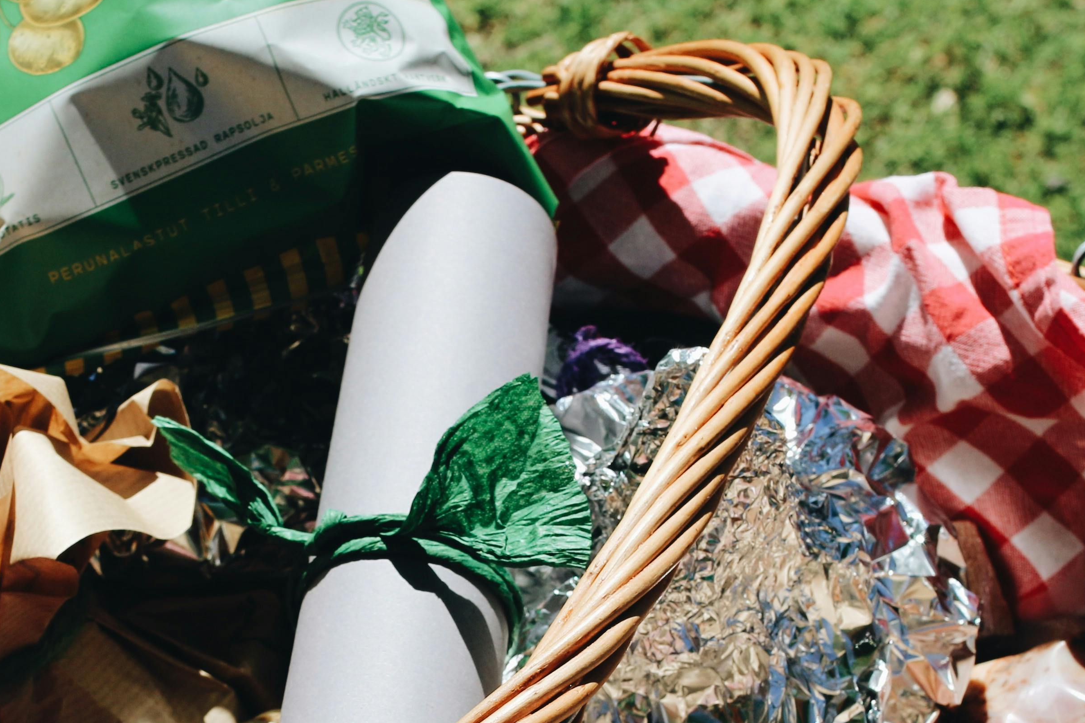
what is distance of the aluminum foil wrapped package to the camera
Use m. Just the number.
0.561

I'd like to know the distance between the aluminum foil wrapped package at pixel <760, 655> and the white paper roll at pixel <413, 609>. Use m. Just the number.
0.108

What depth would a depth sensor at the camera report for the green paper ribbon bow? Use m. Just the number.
0.525

